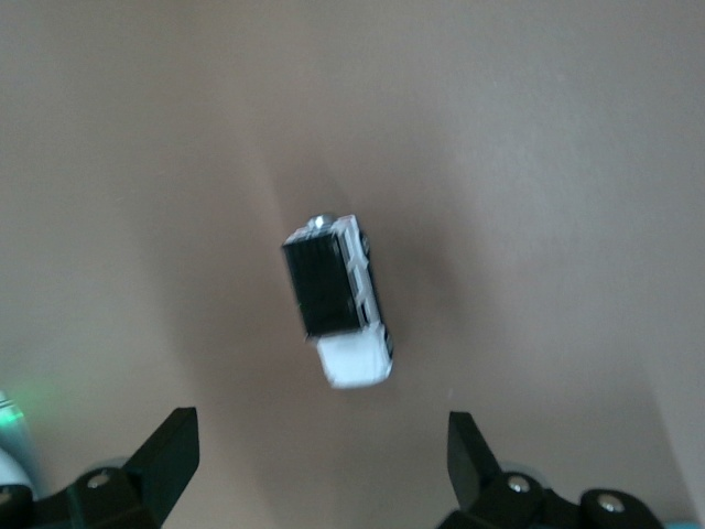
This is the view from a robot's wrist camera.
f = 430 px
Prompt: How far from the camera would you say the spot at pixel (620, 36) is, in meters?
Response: 0.264 m, roughly.

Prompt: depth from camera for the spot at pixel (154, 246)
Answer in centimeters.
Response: I'd estimate 36.9 cm.

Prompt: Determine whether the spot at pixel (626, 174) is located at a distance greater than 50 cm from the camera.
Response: no

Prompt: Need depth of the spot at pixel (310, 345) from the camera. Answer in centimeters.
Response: About 35.0 cm from the camera.

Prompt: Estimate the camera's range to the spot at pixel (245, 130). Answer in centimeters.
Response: Its depth is about 33.2 cm.

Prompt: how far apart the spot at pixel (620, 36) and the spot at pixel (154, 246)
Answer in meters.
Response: Straight line: 0.377 m.

